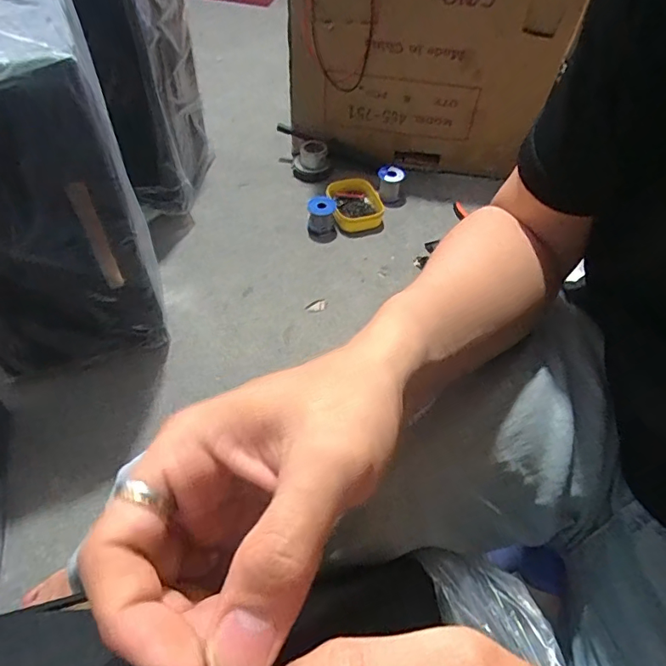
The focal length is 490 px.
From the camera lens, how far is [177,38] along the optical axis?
3.336 ft

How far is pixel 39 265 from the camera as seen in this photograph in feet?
2.257

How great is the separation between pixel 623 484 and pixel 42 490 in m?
0.786

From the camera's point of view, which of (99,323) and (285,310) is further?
(285,310)

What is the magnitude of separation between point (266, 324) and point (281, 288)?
0.306ft

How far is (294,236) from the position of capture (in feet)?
3.714

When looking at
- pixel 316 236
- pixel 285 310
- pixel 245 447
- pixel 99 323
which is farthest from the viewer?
pixel 316 236

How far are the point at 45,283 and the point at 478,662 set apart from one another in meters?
0.763

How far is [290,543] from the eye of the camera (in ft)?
0.446

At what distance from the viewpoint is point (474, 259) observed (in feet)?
1.054

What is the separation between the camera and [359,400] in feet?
0.564

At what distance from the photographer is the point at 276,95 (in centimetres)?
156.6

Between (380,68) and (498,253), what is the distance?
93.4cm

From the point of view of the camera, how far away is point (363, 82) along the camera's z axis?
1130mm

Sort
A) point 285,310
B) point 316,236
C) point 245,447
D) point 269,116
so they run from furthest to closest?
point 269,116 → point 316,236 → point 285,310 → point 245,447

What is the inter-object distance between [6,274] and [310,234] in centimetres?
62.3

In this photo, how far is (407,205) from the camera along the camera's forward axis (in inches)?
47.57

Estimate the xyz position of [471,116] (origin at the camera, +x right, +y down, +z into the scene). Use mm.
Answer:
(329, -512, 1155)

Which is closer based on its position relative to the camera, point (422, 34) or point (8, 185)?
point (8, 185)

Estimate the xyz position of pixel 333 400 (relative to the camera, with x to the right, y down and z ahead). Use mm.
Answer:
(0, 23, 169)

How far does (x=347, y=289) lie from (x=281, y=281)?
0.458 feet

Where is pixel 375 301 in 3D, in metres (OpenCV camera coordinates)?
(0.090, -0.065, 1.024)

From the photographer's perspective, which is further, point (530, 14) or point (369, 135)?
point (369, 135)
